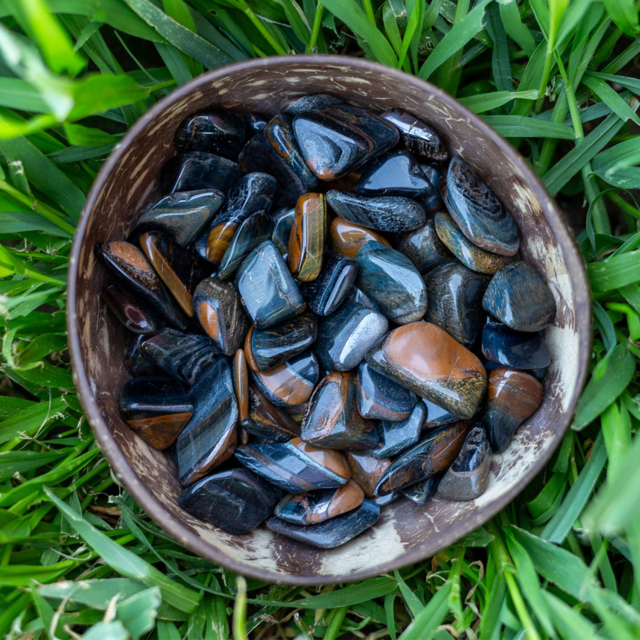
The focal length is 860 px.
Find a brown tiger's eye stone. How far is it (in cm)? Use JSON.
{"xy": [431, 366], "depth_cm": 20.7}
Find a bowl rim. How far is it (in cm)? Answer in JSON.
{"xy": [90, 399], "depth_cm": 19.1}
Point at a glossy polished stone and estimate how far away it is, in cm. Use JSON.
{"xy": [209, 424], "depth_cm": 21.2}
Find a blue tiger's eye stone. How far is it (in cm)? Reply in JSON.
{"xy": [330, 526], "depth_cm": 21.0}
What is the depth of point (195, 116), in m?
0.212
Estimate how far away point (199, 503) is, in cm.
20.7
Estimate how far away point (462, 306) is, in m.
0.214
